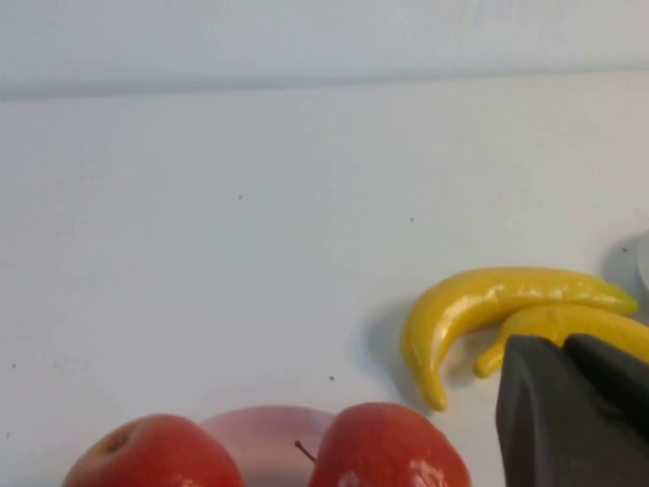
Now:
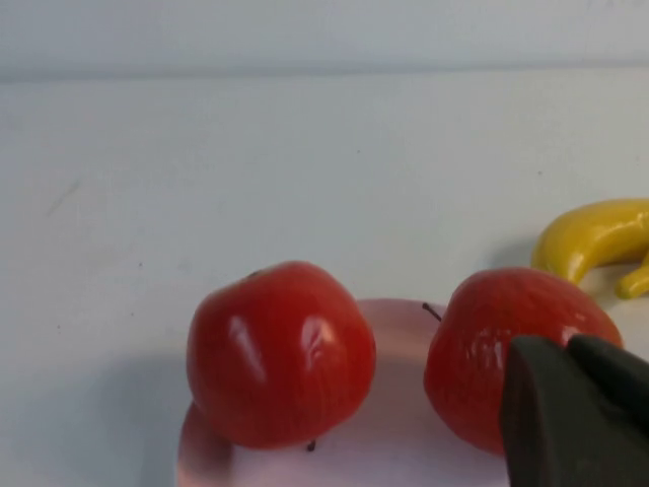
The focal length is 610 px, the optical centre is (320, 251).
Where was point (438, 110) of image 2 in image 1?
[320, 146]
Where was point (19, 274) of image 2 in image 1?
out of view
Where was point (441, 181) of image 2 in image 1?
[322, 237]
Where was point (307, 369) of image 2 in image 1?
out of view
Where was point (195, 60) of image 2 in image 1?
[66, 88]
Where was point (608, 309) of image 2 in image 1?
[467, 383]
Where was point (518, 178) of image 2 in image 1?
[393, 231]
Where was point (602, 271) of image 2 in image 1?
[465, 340]
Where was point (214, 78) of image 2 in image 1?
[89, 108]
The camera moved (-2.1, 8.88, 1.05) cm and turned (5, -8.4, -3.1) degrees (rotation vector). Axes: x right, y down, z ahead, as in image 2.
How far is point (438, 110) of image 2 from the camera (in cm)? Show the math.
Same point in image 1: (320, 146)
Lens distortion: small
Corrected for the turn = (320, 146) rotated by (-5, 8.4, 3.1) degrees = (414, 202)
Shift in y = 202 - 110 = 92 px
Pixels from centre = 202 - 251 = -49 px
Depth = (focal length · move down - pixels from centre · move ahead) / shift = (610 · 8.88 - (-49) · 1.05) / 92 = (5416.8 - (-51.45)) / 92 = 5468.25 / 92 = 59.4 cm
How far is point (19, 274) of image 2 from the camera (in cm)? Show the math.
Same point in image 1: out of view, so can't triangulate
Estimated depth ≈ 39.2 cm
